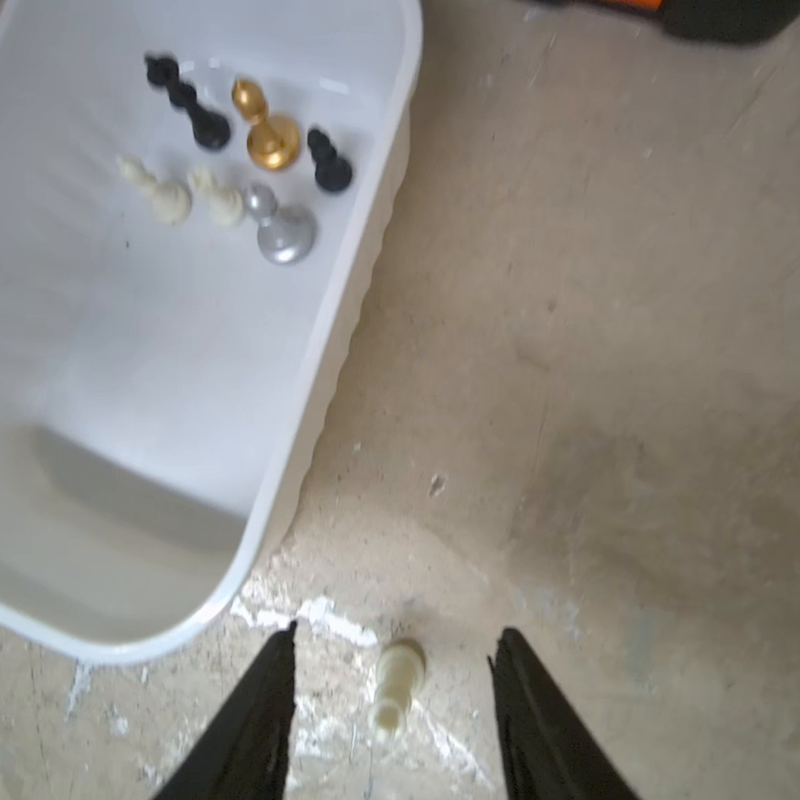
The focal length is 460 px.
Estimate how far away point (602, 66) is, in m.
0.21
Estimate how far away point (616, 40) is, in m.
0.21
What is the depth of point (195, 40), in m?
0.22
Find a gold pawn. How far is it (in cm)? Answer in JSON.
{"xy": [274, 132], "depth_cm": 20.9}
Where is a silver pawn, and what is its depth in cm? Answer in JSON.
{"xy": [288, 228], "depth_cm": 20.7}
